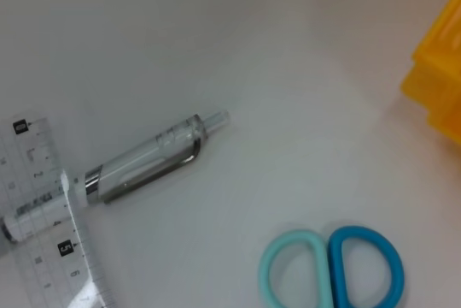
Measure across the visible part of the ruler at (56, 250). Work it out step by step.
Real size ≈ 2.9 cm
Edges: (17, 265), (91, 238)
Apparent size = √((91 − 17)² + (265 − 238)²) = 79 px
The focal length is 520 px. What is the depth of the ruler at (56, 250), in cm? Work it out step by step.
Depth = focal length × real size ÷ apparent size = 520 × 2.9 ÷ 79 = 19.1 cm
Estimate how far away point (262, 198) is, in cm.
20.3
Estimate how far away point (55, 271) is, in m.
0.20
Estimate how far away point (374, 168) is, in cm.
20.4
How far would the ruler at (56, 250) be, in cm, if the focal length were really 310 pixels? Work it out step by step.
Depth = focal length × real size ÷ apparent size = 310 × 2.9 ÷ 79 = 11.4 cm
